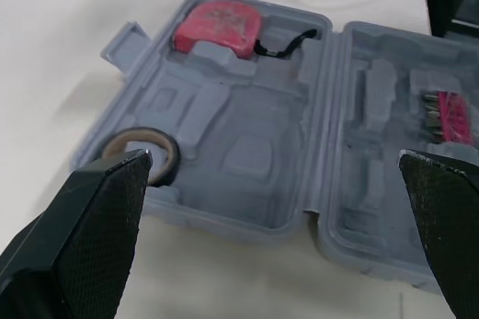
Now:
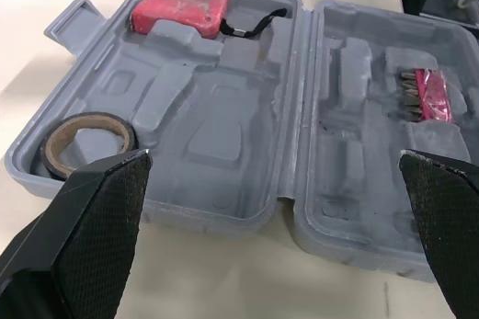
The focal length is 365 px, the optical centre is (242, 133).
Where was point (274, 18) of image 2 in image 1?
[304, 40]
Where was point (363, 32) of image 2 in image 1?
[389, 53]
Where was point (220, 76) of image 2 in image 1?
[253, 95]
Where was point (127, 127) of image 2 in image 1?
[171, 141]
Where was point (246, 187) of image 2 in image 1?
[276, 199]
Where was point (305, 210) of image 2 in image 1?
[328, 223]
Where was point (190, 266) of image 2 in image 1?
[224, 268]
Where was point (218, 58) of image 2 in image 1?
[252, 77]
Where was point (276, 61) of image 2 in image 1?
[305, 82]
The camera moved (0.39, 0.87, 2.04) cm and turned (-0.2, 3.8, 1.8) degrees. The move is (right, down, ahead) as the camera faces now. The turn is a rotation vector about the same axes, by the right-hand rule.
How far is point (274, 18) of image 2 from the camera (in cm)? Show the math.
Match in image 1: (304, 40)
Lens distortion: small
With the camera's turn undone = (304, 40) rotated by (0.2, -3.8, -1.8) degrees = (276, 38)
Shift in y = 38 - 18 = 20 px
Pixels from centre = 38 - 133 = -95 px
Depth = (focal length * move down - pixels from centre * move ahead) / shift = (365 * 0.87 - (-95) * 2.04) / 20 = (317.55 - (-193.8)) / 20 = 511.35 / 20 = 25.6 cm
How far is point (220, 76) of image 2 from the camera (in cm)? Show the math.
Match in image 1: (253, 95)
Lens distortion: small
With the camera's turn undone = (253, 95) rotated by (0.2, -3.8, -1.8) degrees = (228, 94)
Shift in y = 94 - 76 = 18 px
Pixels from centre = 94 - 133 = -39 px
Depth = (focal length * move down - pixels from centre * move ahead) / shift = (365 * 0.87 - (-39) * 2.04) / 18 = (317.55 - (-79.56)) / 18 = 397.11 / 18 = 22.1 cm
